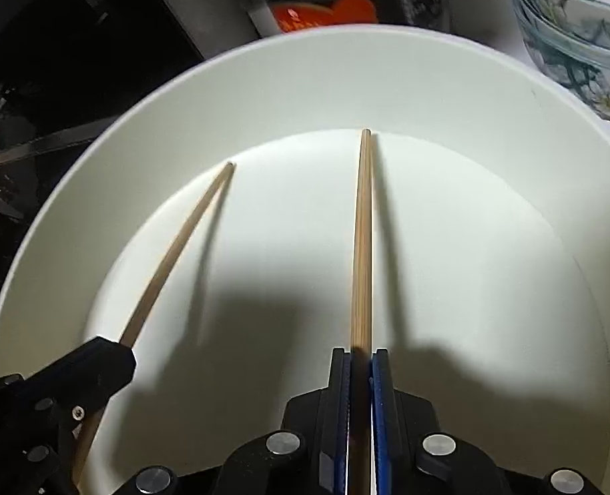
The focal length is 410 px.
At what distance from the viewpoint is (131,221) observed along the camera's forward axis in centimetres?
22.7

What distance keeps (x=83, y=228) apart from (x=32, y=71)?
25.2 centimetres

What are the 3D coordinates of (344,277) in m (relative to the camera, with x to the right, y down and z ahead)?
(0.016, 0.012, 0.168)

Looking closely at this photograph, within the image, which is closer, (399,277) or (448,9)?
(399,277)

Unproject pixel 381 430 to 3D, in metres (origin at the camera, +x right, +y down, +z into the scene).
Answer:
(0.015, 0.038, 0.078)

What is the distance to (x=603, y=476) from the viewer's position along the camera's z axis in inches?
3.70

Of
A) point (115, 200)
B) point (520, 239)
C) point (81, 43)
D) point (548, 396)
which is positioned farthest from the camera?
point (81, 43)

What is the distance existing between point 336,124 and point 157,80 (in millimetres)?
182

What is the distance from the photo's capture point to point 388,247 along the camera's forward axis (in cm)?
16.7

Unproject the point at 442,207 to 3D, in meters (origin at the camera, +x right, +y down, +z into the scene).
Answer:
(0.057, -0.017, 0.164)

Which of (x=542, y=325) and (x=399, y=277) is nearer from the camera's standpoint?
(x=542, y=325)

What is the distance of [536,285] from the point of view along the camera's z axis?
13.4 centimetres

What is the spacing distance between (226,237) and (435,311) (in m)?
0.108

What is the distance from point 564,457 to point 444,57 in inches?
5.94

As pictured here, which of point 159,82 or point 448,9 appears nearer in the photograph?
point 448,9

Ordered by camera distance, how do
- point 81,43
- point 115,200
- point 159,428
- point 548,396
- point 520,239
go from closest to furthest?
point 548,396
point 520,239
point 159,428
point 115,200
point 81,43

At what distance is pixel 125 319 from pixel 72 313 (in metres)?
0.040

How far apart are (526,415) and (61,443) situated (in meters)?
0.157

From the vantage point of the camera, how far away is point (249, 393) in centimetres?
16.1

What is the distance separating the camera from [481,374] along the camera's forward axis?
0.426ft

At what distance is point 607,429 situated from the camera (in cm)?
10.1

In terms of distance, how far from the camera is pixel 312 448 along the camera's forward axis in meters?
0.073

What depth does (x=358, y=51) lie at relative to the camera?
160 millimetres
